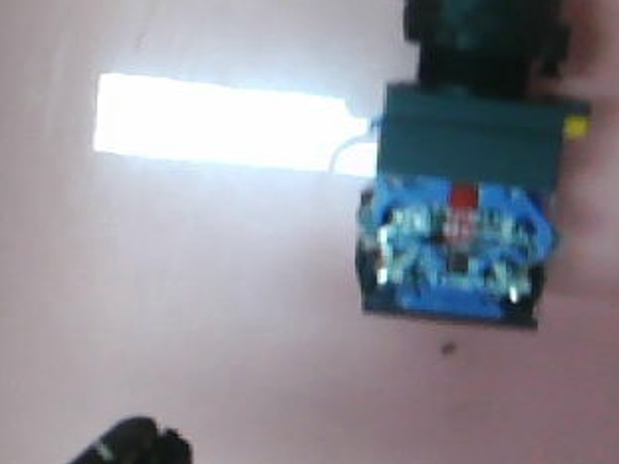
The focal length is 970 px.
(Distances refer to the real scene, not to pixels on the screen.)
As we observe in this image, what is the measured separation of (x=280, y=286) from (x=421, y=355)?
0.106 ft

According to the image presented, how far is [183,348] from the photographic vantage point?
8.10 inches

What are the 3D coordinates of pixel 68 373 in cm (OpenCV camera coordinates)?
(-4.9, 2.9, 20.9)

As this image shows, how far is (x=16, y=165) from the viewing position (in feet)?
0.68

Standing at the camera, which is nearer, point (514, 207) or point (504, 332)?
point (514, 207)

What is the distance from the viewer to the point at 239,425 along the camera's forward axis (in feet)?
0.68

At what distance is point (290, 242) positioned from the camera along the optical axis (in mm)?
201

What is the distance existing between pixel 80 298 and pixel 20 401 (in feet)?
0.08

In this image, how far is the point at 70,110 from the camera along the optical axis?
0.666 ft

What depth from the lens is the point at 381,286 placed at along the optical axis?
16.7cm

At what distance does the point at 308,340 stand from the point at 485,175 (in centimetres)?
5.9

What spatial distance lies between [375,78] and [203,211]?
1.74 inches

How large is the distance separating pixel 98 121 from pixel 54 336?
45 mm

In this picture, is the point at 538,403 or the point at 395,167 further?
the point at 538,403

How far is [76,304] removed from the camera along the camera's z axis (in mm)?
207

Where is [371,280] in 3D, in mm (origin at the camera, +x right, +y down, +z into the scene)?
(11, 8, 167)

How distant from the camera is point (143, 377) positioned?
207 millimetres

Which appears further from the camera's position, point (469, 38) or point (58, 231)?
point (58, 231)

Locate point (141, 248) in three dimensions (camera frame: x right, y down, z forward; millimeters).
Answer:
(-34, 3, 205)

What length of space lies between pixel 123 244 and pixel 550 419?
9.4 cm

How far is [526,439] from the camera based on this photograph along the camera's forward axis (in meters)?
0.20
